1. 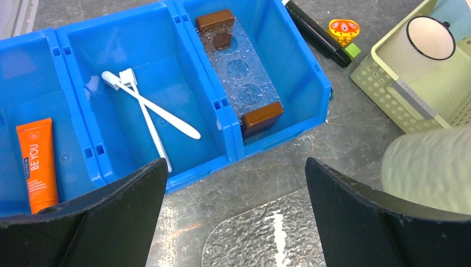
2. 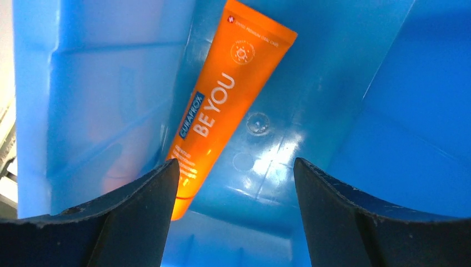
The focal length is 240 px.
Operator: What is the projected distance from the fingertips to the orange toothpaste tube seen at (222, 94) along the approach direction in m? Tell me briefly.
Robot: About 0.027 m along the axis.
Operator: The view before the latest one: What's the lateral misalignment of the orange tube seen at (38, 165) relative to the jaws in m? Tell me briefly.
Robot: Probably 0.274 m left.
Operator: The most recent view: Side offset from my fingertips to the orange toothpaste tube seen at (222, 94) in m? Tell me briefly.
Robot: About 0.008 m left.
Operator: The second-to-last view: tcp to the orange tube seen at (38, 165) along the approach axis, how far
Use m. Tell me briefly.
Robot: Approx. 0.096 m.
